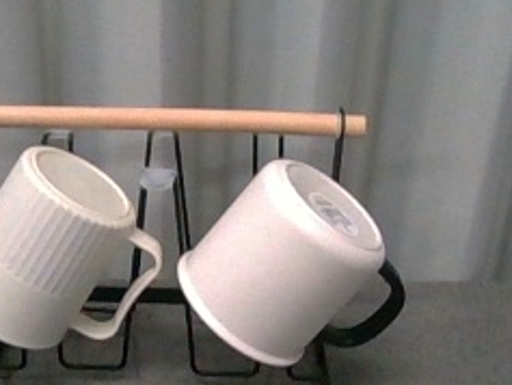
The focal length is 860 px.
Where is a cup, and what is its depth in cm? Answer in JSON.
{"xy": [22, 277], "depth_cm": 48.8}
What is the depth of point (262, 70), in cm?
64.5
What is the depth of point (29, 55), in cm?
62.5
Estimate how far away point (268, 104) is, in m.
0.653
